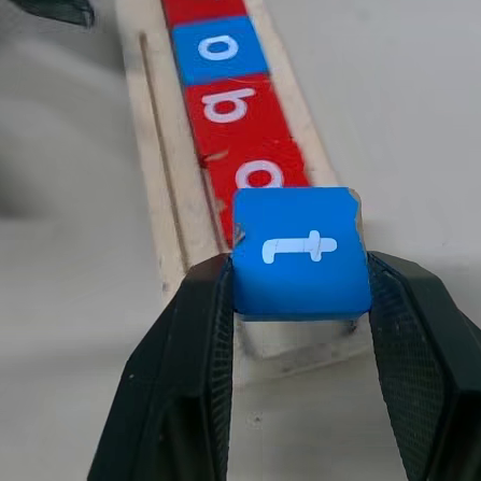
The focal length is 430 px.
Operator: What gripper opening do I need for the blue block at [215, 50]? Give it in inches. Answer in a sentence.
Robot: The true width of the blue block at [215, 50] is 1.1 in.
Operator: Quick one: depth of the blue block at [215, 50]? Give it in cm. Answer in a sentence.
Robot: The range from the camera to the blue block at [215, 50] is 14.1 cm.
